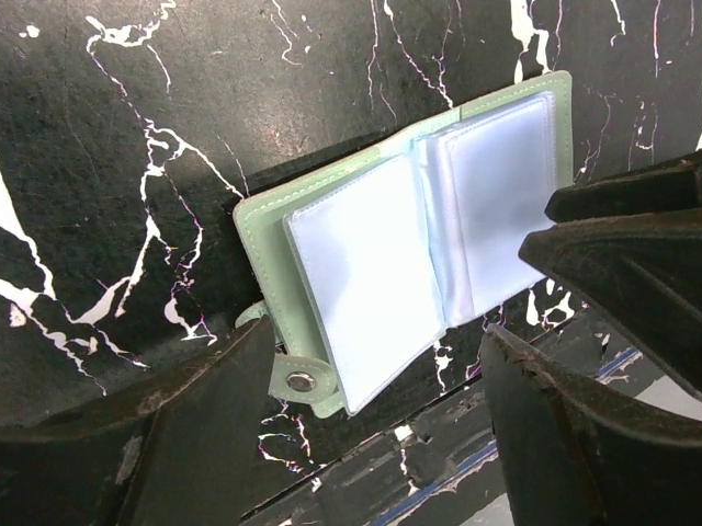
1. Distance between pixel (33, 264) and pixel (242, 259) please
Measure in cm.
6.3 centimetres
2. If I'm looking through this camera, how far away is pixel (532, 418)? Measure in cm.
9.2 centimetres
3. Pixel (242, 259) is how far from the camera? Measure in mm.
177 millimetres
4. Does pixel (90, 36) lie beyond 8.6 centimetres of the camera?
yep
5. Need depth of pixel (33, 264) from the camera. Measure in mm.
148 millimetres
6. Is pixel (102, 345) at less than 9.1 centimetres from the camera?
nope
